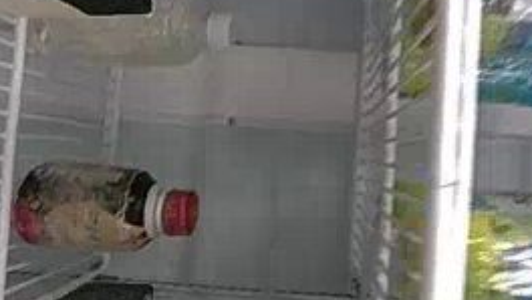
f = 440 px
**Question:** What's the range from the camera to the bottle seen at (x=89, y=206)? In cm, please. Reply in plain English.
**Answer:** Along the camera's viewing axis, the bottle seen at (x=89, y=206) is 32.2cm out.

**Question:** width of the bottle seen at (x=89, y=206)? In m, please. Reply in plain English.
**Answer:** The bottle seen at (x=89, y=206) measures 0.065m across.

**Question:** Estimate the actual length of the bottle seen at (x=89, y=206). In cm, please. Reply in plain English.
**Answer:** End to end, the bottle seen at (x=89, y=206) spans about 13.1cm.

